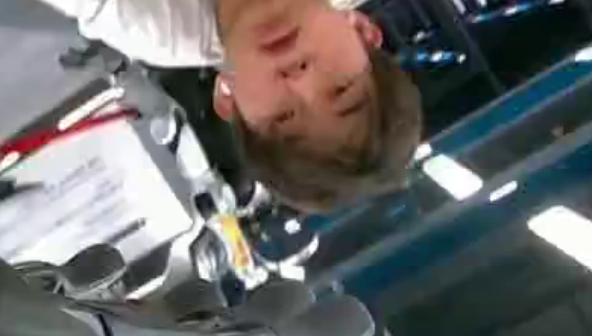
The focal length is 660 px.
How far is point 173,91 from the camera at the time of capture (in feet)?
6.472

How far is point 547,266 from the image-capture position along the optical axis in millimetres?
3707

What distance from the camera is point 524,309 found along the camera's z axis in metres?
3.595

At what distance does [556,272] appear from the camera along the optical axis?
3.647m

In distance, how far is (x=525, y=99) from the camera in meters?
4.411

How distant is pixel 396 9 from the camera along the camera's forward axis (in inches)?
248.97

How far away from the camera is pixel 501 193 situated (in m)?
3.903
